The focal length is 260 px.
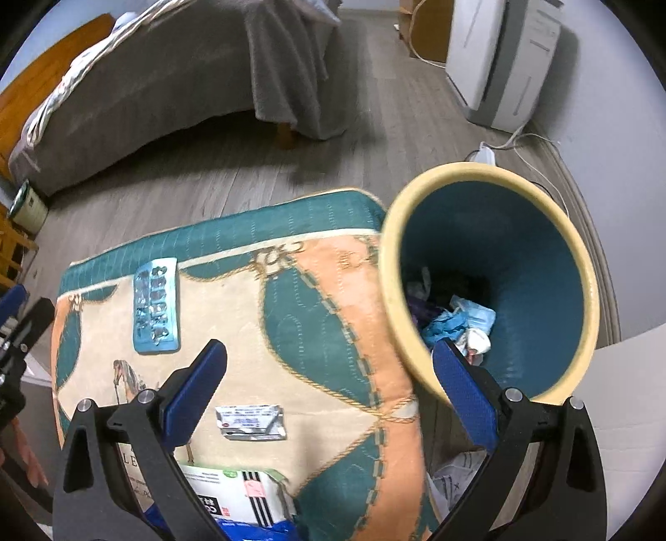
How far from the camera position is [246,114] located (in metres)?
0.73

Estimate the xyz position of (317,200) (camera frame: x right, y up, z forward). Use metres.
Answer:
(-0.012, 0.072, 0.248)

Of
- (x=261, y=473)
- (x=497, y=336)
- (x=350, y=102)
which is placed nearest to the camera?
(x=261, y=473)

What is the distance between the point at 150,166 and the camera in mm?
686

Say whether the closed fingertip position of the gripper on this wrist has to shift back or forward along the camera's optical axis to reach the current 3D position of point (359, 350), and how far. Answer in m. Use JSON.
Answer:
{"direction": "forward", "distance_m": 0.063}

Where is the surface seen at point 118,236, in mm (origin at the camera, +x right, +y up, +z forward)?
(-643, 112, 581)

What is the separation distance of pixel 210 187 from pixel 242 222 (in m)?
0.46

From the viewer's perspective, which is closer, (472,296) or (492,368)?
(492,368)

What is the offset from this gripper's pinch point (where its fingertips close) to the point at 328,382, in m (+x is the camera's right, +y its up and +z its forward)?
(-0.002, -0.048, 0.055)

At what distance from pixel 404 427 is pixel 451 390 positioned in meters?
0.11

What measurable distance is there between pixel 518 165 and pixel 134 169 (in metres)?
1.33

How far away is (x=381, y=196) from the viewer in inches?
21.51

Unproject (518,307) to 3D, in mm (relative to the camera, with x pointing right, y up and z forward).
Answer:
(287, -53, 308)

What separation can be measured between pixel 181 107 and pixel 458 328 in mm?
778

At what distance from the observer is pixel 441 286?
408 millimetres

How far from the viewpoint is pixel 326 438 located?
0.547 ft

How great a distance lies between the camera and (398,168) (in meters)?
0.58

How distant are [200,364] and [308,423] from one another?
5.02 inches

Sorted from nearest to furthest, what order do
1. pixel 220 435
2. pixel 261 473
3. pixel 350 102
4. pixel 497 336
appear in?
1. pixel 261 473
2. pixel 220 435
3. pixel 497 336
4. pixel 350 102

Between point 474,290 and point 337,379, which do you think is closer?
point 337,379

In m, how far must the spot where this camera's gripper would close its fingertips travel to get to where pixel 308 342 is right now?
0.07

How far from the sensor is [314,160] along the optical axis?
60.8 cm

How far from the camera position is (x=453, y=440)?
0.34m

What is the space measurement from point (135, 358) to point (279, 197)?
456mm

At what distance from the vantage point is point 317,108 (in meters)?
0.55

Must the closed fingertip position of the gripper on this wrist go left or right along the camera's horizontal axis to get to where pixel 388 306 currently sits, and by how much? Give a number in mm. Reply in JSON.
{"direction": "right", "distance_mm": 41}
